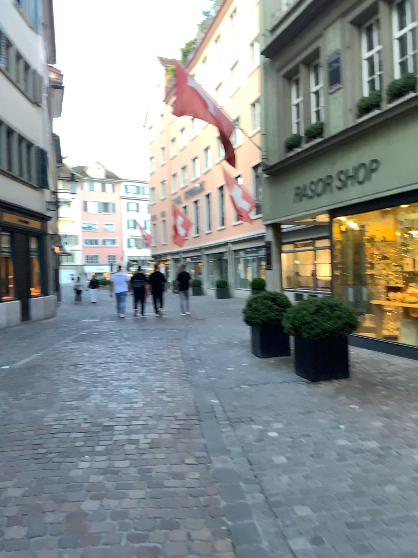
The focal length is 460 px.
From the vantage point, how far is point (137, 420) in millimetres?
4062

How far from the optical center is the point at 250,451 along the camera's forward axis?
343cm

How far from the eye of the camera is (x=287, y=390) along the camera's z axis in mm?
4926

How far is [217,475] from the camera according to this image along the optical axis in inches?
119

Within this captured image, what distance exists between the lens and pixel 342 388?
4996mm

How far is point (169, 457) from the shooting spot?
3301mm

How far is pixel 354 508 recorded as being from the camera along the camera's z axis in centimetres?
258

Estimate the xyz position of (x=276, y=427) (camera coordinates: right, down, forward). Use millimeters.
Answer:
(575, 1297, 3906)

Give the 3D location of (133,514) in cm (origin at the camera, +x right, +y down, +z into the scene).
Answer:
(-41, 131, 253)

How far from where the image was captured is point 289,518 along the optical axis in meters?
2.50

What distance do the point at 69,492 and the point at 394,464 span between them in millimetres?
2100

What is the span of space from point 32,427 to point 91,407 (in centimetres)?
62

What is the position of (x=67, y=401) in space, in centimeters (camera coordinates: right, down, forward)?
(-139, 127, 459)

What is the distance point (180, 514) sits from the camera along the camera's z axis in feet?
8.34
